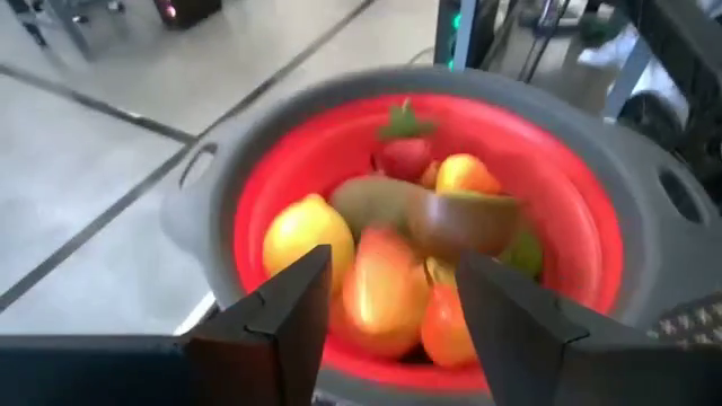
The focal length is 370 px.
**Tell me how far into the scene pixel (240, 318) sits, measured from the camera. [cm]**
6.5 cm

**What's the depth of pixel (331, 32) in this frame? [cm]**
266.7 cm

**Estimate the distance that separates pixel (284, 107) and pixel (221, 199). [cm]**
7.2 cm

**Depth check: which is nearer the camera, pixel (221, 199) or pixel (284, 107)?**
pixel (221, 199)

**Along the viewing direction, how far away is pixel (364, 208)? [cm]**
19.4 cm

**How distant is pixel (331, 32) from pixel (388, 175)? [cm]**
275.9 cm

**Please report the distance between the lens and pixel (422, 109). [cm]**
23.1 cm

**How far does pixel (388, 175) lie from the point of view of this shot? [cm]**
22.3 cm

